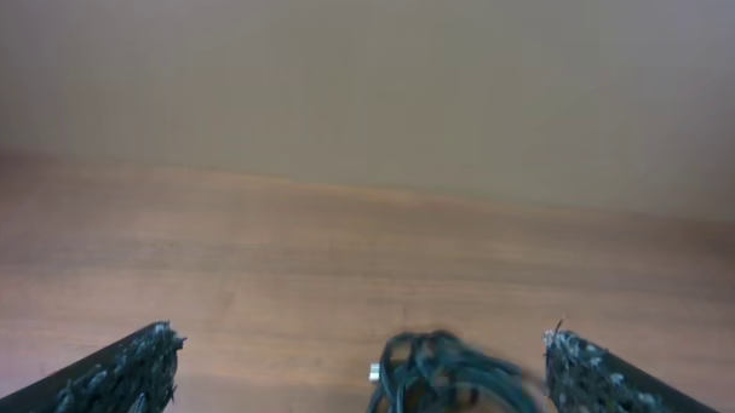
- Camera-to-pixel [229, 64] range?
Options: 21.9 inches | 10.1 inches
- 21.9 inches
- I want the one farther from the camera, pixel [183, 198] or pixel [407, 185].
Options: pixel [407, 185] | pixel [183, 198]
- pixel [407, 185]
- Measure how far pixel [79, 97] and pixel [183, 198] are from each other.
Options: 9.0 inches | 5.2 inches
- 9.0 inches
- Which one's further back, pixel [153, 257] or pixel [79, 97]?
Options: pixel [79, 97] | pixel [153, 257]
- pixel [79, 97]
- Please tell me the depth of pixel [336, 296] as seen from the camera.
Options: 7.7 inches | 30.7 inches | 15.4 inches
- 15.4 inches
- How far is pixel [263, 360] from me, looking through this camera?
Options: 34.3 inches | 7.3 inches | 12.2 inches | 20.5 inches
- 12.2 inches
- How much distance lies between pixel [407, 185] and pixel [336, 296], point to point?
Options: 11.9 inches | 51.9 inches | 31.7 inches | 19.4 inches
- 11.9 inches
